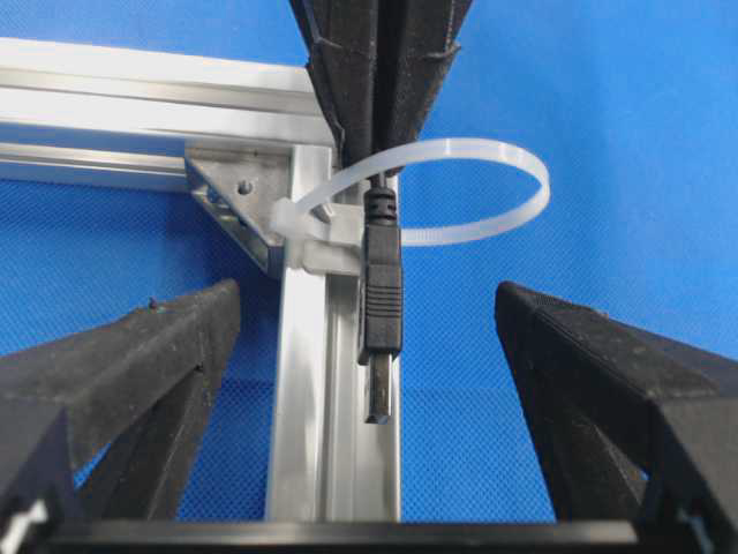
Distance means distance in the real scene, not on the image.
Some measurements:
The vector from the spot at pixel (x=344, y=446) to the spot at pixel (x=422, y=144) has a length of 7 cm.
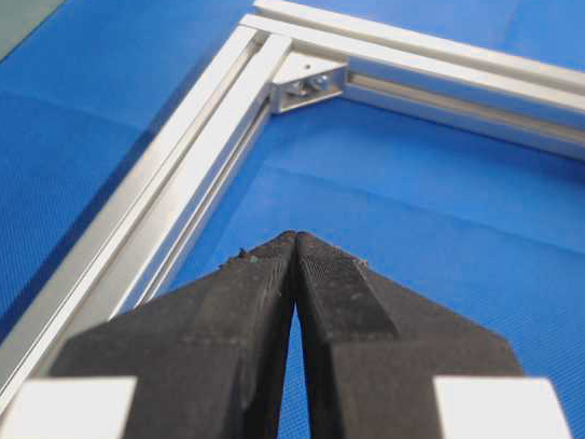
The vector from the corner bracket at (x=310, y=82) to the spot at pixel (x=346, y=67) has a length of 2 cm.
